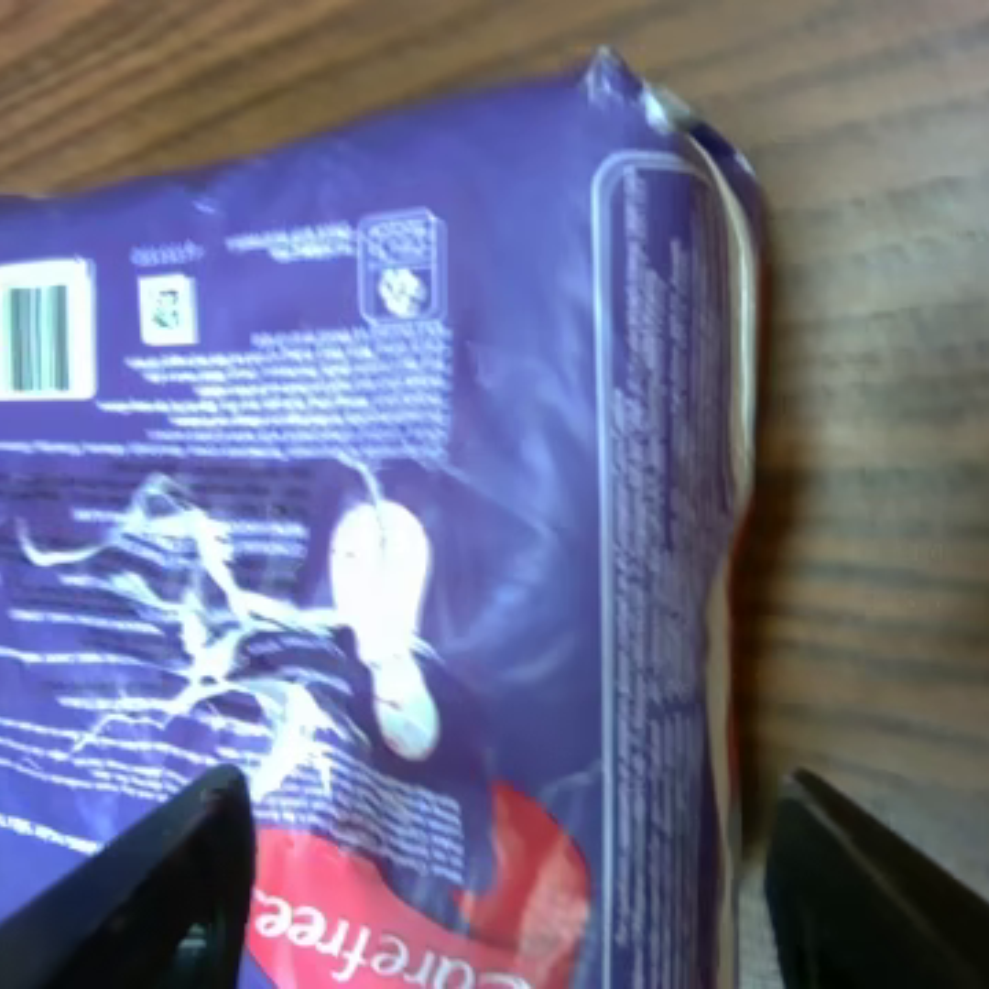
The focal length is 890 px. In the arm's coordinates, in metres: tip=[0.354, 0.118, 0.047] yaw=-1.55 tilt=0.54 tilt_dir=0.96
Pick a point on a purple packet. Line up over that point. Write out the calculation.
Purple packet: at (333, 416)
Where the gripper would land: (536, 786)
Error right in the image ≈ -0.028 m
Error up in the image ≈ 0.043 m
Image right, in the arm's axes = (cos(yaw), sin(yaw)) = (cos(-1.55), sin(-1.55)) = (0.021, -1.000)
Image up, in the arm's axes = (-sin(yaw), cos(yaw)) = (1.000, 0.021)
Move = error right × image right + error up × image up = -0.028 × (0.021, -1.000) + 0.043 × (1.000, 0.021) = (0.042, 0.029) m
Goal = tip + move = (0.354, 0.118) + (0.042, 0.029) = (0.396, 0.147) m
Length of the move = √(0.042² + 0.029²) = 0.051 m
Already lined up (within 0.02 m)? 0.051 ≥ 0.02, so no
